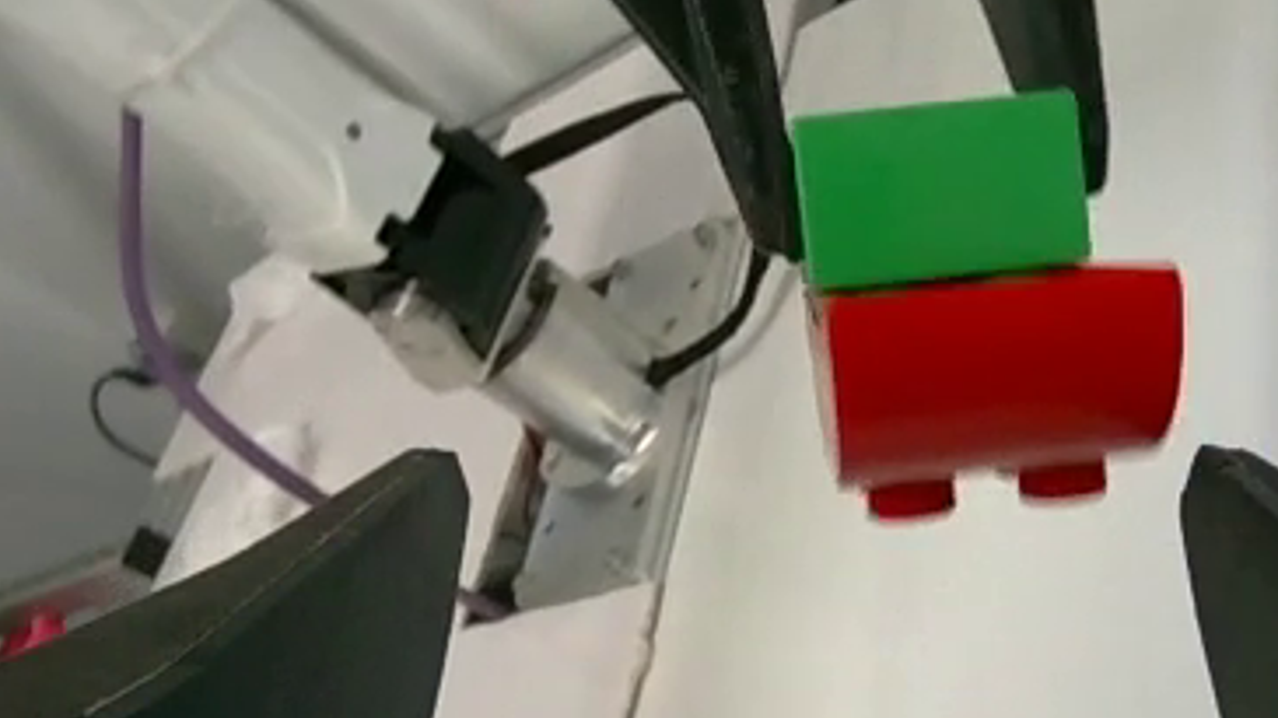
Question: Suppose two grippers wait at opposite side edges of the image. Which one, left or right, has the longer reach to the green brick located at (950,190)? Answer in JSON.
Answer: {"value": "left"}

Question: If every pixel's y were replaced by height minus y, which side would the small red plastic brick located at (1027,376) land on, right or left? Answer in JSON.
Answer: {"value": "right"}

